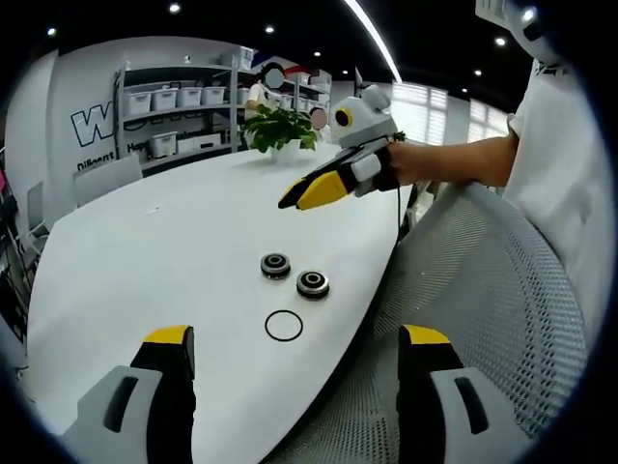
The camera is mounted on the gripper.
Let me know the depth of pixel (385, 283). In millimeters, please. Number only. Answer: 317
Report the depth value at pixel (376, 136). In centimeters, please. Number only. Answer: 21.0
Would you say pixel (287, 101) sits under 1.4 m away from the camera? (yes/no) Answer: no
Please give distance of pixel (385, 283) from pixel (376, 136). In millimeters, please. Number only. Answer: 230
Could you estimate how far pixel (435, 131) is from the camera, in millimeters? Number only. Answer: 4034
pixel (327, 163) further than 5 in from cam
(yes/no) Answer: yes
